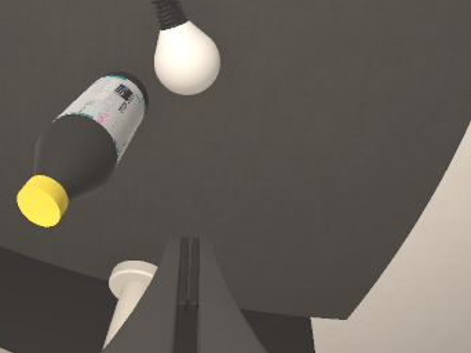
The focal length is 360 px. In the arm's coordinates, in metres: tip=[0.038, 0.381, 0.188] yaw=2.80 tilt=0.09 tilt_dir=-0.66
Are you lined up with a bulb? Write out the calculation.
Bulb: pixel (183, 50)
Where the gripper would land: (218, 65)
Gap right in the image ≈ -0.027 m
Gap up in the image ≈ 0.015 m
Image right, in the arm's axes = (cos(yaw), sin(yaw)) = (cos(2.80), sin(2.80)) = (-0.942, 0.335)
Image up, in the arm's axes = (-sin(yaw), cos(yaw)) = (-0.335, -0.942)
Move = gap right * image right + gap up * image up = -0.027 * (-0.942, 0.335) + 0.015 * (-0.335, -0.942) = (0.020, -0.023) m
Target = tip + move = (0.038, 0.381) + (0.020, -0.023) = (0.058, 0.358) m
Length of the move = sqrt(0.020^2 + (-0.023)^2) = 0.030 m
Lined up (within 0.02 m)? 0.030 >= 0.02, so no
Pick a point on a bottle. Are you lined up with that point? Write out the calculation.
Bottle: pixel (83, 146)
Where the gripper would land: (218, 65)
Gap right in the image ≈ -0.082 m
Gap up in the image ≈ -0.031 m
Image right, in the arm's axes = (cos(yaw), sin(yaw)) = (cos(2.80), sin(2.80)) = (-0.942, 0.335)
Image up, in the arm's axes = (-sin(yaw), cos(yaw)) = (-0.335, -0.942)
Move = gap right * image right + gap up * image up = -0.082 * (-0.942, 0.335) + (-0.031) * (-0.335, -0.942) = (0.088, 0.002) m
Target = tip + move = (0.038, 0.381) + (0.088, 0.002) = (0.126, 0.383) m
Length of the move = sqrt(0.088^2 + 0.002^2) = 0.088 m
Lined up (within 0.02 m)? 0.088 >= 0.02, so no
